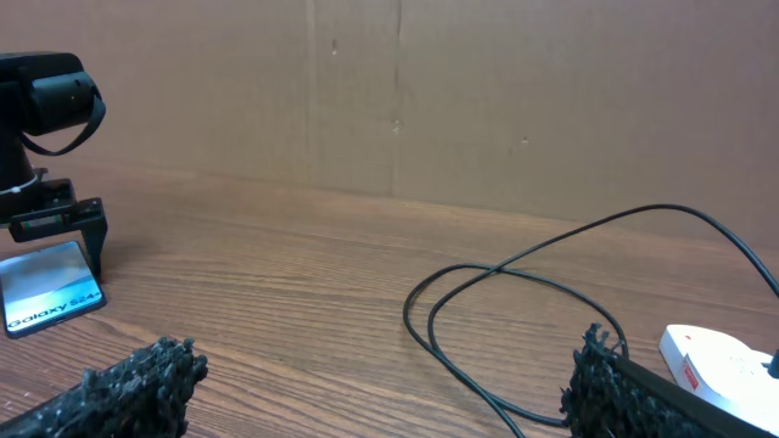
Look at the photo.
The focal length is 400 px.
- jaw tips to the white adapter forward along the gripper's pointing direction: 6.0 in
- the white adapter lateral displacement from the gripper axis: 9.9 in right
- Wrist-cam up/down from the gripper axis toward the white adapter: down
